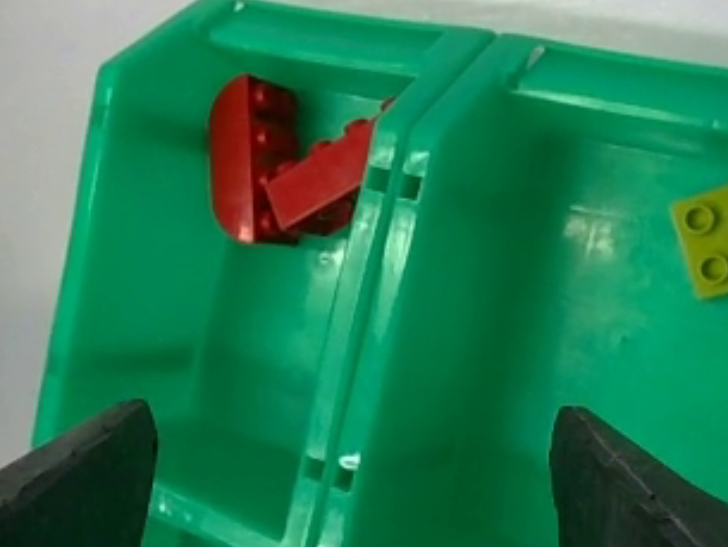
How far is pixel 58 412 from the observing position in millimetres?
332

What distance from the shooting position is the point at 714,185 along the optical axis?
0.300 metres

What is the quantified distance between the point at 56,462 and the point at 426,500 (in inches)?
8.49

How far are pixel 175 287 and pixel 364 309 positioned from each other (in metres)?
0.120

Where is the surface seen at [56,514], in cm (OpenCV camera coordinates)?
(-3.6, 2.8, 10.8)

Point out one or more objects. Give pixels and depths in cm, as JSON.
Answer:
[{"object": "red legos", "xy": [280, 161], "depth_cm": 36.1}]

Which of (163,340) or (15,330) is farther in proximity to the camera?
(15,330)

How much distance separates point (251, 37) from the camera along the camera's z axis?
34.1 cm

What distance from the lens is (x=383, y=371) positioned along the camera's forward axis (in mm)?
272

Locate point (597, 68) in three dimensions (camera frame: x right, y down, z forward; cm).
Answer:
(7.2, -6.3, 28.8)

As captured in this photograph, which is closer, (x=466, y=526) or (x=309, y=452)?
(x=309, y=452)

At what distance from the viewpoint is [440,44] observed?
30.3 centimetres

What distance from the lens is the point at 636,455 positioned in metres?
0.116

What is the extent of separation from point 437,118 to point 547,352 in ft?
0.335

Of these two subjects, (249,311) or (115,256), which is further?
(249,311)

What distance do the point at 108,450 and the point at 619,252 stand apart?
228 mm

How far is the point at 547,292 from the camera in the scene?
32.9 centimetres

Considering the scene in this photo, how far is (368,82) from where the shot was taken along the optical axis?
1.086 feet
